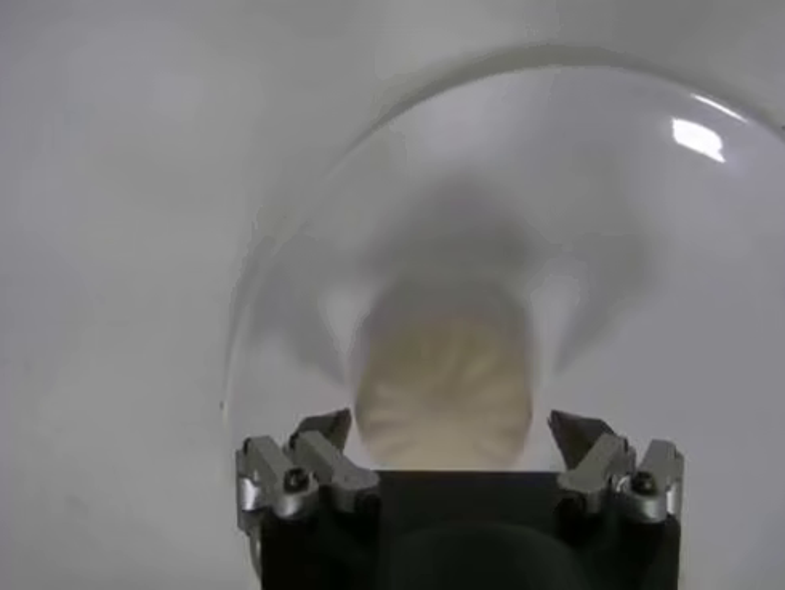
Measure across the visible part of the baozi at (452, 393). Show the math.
Real span ≈ 8.1 cm
Opposite edges: (359, 393), (529, 393)
Span in pixels = 529 - 359 = 170 px
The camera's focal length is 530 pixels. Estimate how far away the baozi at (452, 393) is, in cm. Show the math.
Distance from the camera = focal length · real span / span in pixels = 530 · 8.1 / 170 = 25.3 cm
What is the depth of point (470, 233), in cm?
24.8
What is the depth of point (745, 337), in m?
0.262
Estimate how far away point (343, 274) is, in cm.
24.4
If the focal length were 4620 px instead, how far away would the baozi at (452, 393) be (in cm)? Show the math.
Distance from the camera = focal length · real span / span in pixels = 4620 · 8.1 / 170 = 220.1 cm
